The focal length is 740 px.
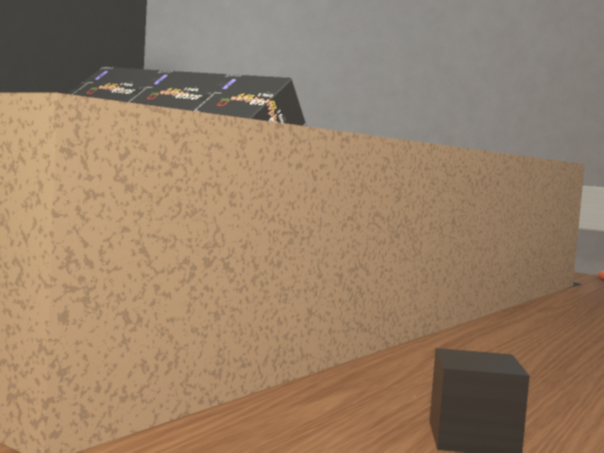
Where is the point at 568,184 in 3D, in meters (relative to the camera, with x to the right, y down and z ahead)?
(0.246, -0.039, 0.682)

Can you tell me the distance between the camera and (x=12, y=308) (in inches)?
9.83

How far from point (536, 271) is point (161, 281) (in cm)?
43.7

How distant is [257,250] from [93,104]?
105mm

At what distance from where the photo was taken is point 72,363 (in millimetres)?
247

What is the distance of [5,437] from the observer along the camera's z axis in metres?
0.255

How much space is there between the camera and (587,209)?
260.5 cm

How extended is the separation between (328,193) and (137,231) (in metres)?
0.122

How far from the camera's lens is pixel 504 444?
275 mm

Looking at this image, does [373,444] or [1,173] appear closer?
[1,173]

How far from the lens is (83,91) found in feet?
1.921

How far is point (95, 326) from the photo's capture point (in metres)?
0.254

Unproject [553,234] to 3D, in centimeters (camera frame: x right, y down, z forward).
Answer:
(22.4, 0.7, 66.0)

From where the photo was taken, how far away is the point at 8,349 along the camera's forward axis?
9.91 inches

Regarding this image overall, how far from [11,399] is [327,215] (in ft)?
0.558

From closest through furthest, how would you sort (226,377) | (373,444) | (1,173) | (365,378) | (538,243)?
(1,173) < (373,444) < (226,377) < (365,378) < (538,243)

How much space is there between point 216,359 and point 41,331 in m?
0.085

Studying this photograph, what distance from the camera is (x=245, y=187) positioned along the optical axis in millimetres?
310

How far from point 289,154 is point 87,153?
0.362 feet

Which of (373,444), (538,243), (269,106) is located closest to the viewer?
(373,444)

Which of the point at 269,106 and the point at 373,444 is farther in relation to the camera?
the point at 269,106

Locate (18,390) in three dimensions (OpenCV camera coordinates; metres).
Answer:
(-0.096, 0.055, 0.249)

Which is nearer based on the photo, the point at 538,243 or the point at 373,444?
the point at 373,444
